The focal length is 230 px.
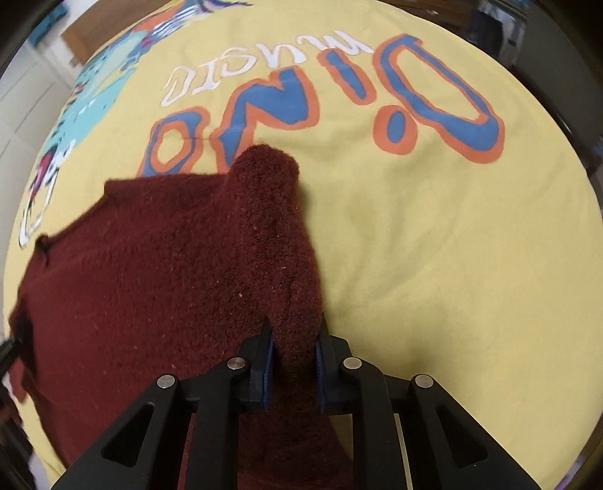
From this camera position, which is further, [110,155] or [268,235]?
[110,155]

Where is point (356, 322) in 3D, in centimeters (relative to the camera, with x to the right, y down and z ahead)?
(3.0, 3.3, 11.3)

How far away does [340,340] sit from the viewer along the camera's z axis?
0.092 m

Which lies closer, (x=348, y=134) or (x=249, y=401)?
(x=249, y=401)

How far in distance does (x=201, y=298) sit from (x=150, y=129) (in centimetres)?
20.8

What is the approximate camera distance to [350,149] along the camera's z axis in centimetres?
13.9

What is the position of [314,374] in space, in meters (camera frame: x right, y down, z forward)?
(0.008, 0.051, 0.092)

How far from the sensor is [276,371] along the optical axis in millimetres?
90

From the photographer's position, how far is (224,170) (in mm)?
150

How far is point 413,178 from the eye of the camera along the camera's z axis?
0.127 metres

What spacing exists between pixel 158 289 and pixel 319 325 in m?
0.092

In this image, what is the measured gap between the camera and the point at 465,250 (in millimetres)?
113

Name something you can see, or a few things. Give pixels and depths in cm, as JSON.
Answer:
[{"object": "sweater", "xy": [132, 264], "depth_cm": 12.4}, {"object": "bedsheet", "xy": [452, 245], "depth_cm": 11.5}]

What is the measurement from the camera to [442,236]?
117 millimetres

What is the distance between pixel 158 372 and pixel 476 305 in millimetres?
189

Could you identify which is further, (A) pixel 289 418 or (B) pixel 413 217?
(B) pixel 413 217

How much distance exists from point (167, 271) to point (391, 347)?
128 mm

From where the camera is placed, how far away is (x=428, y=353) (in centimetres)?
10.2
